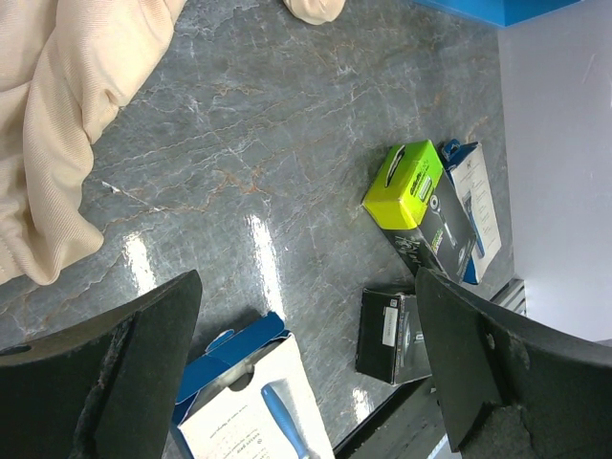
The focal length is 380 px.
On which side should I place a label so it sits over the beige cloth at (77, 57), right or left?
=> left
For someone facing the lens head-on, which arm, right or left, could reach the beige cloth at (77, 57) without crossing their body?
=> right
